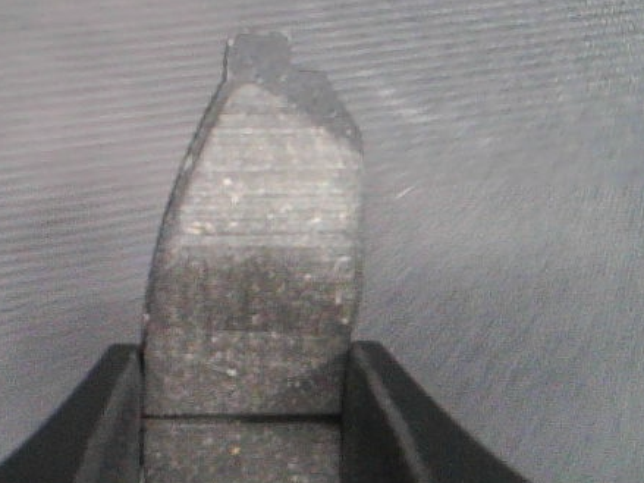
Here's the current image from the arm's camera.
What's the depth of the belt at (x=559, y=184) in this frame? Approximately 7.4 in
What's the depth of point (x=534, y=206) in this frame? Approximately 7.3 in
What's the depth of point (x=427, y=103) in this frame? Approximately 6.9 in
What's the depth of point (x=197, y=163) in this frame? Approximately 4.4 in
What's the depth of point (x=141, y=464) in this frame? Approximately 4.5 in
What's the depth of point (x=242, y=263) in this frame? Approximately 4.5 in
